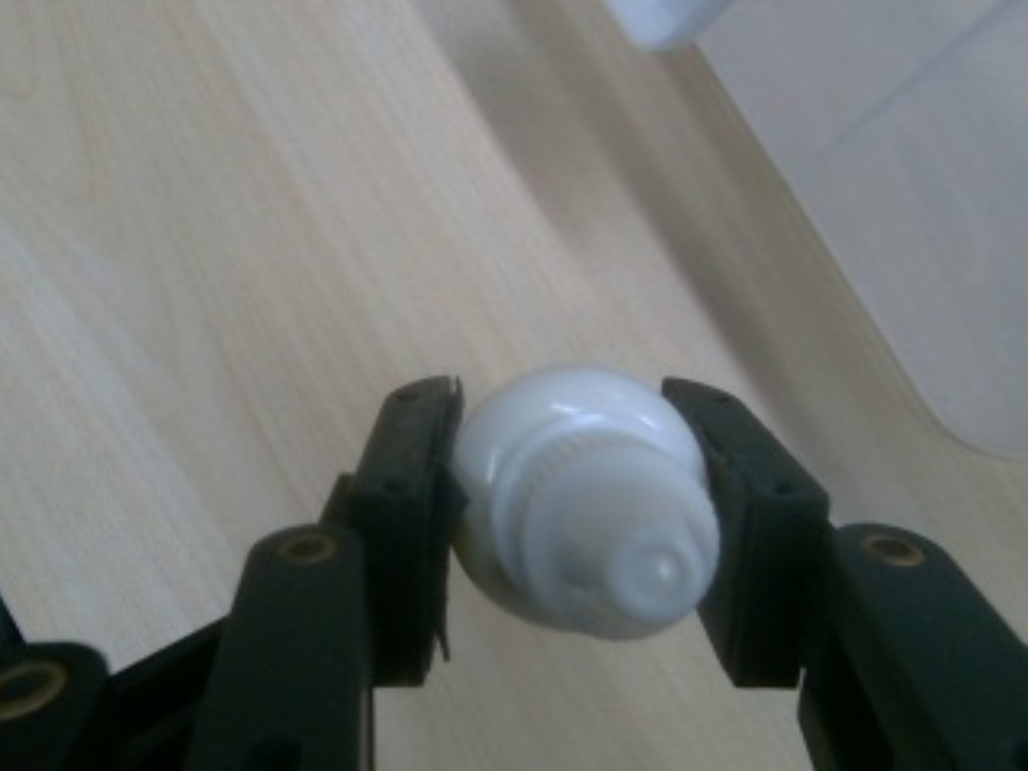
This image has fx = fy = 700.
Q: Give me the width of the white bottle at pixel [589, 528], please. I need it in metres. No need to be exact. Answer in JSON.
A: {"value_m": 0.03}
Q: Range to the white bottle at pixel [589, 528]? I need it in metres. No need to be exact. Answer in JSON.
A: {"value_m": 0.07}
